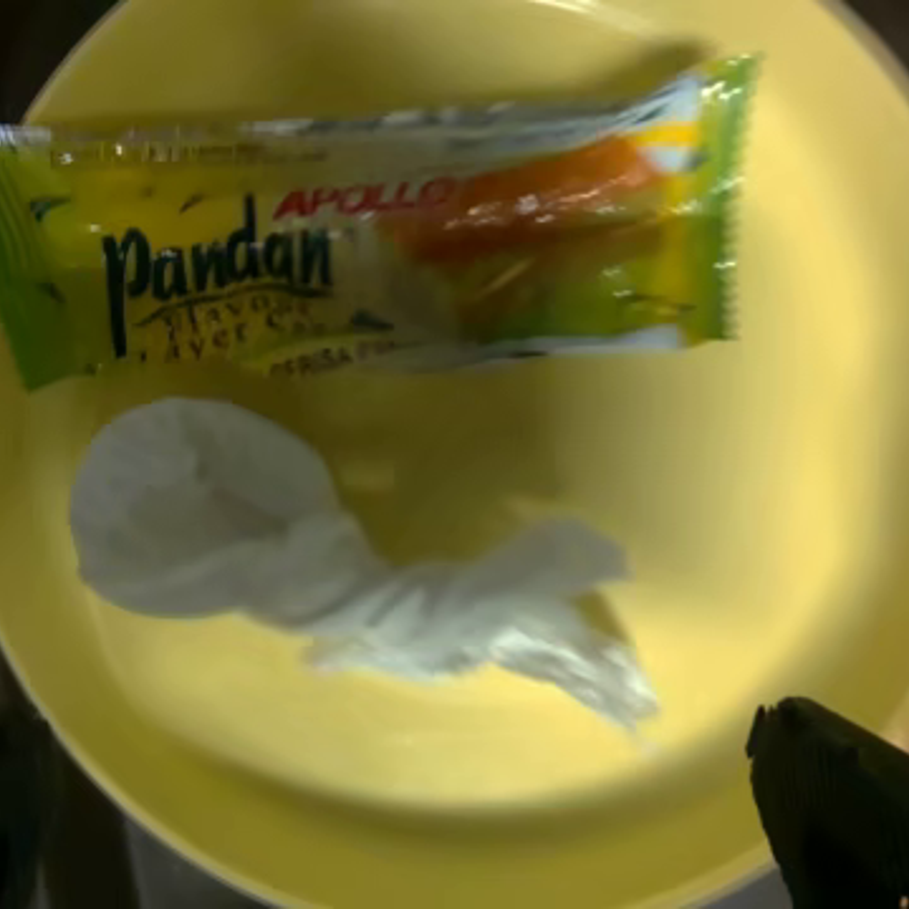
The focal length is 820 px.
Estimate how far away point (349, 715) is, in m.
0.163
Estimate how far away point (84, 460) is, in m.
0.146
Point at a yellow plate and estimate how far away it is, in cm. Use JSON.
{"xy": [784, 458], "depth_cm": 17.0}
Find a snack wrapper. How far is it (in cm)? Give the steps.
Pixel: (458, 236)
Opposite edges: (359, 118), (382, 362)
Apparent span = √((382 − 359)² + (362 − 118)²) = 245 px
Real span ≈ 4.5 cm
Distance = focal length × real span ÷ apparent span = 820 × 4.5 ÷ 245 = 15.1 cm
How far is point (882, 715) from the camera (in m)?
0.152
